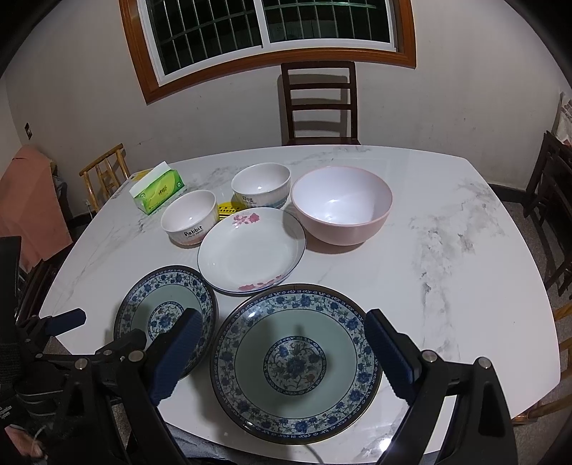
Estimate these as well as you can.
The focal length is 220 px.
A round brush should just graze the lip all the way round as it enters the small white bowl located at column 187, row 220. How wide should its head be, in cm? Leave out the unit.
10.7
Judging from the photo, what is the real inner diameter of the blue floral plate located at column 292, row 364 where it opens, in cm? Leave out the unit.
18.2
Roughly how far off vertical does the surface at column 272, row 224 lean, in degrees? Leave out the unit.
56
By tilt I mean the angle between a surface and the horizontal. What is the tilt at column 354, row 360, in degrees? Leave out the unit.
16
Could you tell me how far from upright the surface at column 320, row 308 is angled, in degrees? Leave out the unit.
68
